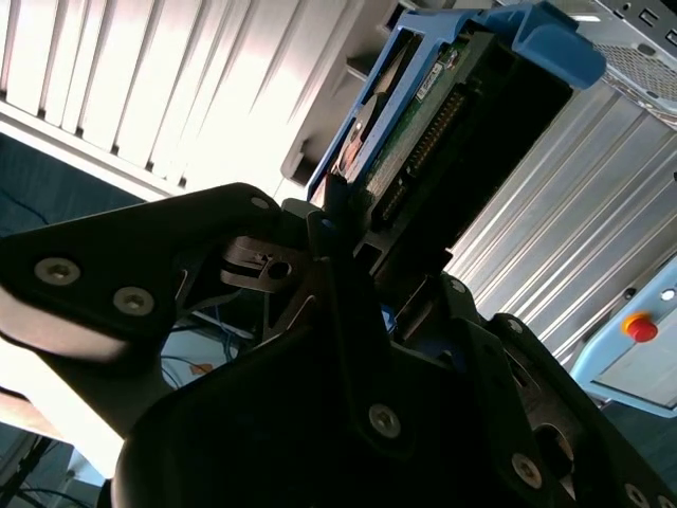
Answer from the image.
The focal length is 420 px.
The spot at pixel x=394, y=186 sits 12 cm from the camera.
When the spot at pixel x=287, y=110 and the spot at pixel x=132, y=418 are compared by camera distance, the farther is the spot at pixel x=287, y=110.
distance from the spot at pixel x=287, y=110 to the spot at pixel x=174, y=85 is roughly 12 cm
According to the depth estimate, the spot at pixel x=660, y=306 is 50 cm from the camera.
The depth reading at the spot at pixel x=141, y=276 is 8 cm.
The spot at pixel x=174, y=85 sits 43 cm from the camera.
